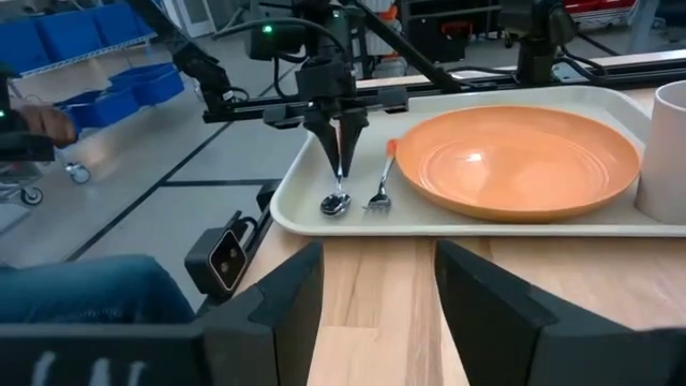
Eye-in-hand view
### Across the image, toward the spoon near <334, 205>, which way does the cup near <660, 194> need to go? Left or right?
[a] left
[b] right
[a] left

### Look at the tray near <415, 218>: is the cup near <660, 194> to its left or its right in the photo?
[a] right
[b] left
[a] right

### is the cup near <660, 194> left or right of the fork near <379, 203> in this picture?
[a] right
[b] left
[a] right

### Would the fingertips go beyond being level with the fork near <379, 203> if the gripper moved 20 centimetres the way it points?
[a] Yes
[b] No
[b] No

